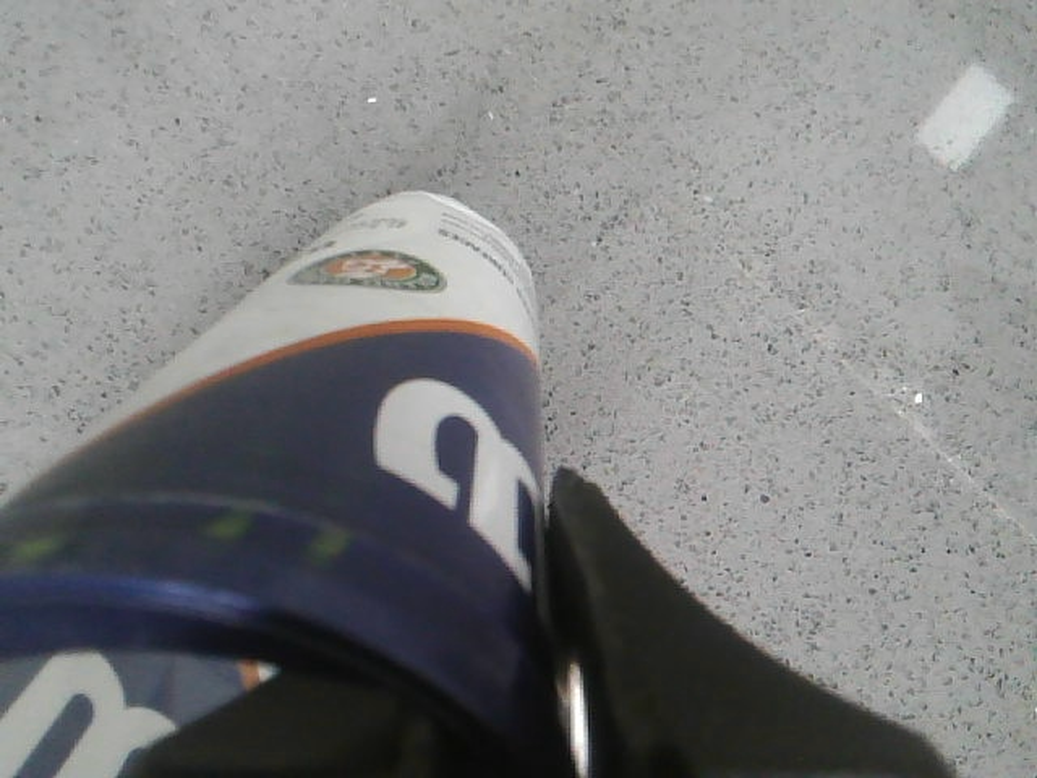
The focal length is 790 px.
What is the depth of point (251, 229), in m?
0.28
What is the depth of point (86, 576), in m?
0.07
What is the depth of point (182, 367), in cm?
10.1
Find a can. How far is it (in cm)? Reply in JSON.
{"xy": [315, 495], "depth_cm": 7.8}
